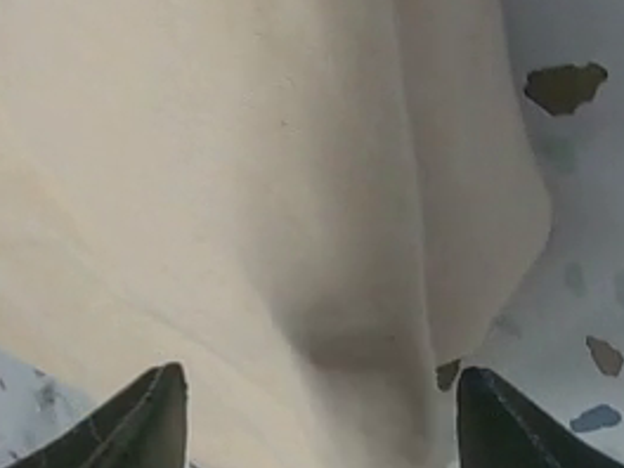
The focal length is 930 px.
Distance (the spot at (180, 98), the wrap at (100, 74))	2.7 centimeters
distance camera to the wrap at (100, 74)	18.5 centimeters
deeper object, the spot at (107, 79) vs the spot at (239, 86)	the spot at (107, 79)
